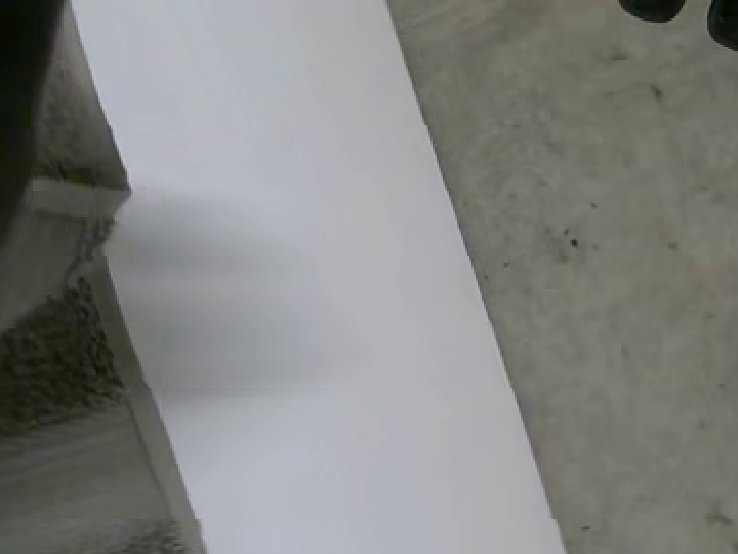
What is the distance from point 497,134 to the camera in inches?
23.36

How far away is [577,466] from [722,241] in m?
0.182

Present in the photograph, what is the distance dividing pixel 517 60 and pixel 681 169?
5.74 inches

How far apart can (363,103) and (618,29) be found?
0.189 metres

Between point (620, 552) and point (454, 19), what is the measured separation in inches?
15.88

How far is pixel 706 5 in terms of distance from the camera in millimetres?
519

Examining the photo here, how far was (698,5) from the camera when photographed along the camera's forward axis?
1.715 feet

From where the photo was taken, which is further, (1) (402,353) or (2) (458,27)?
(2) (458,27)

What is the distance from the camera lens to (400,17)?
63.3 cm

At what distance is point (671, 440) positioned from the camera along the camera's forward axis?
0.530 m

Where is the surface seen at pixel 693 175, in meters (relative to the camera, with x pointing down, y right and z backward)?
(-0.068, 0.217, -0.524)

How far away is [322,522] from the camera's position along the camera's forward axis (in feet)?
1.119

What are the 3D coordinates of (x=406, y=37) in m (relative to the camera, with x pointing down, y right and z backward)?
(-0.190, 0.030, -0.630)

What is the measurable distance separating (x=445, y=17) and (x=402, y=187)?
16.2 centimetres

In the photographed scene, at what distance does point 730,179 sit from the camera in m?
0.512

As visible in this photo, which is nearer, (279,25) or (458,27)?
(279,25)

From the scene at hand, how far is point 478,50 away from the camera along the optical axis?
0.602m

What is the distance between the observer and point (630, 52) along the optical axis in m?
0.545

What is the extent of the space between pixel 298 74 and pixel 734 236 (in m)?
0.297

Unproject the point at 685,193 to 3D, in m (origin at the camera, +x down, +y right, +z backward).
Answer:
(-0.055, 0.212, -0.526)
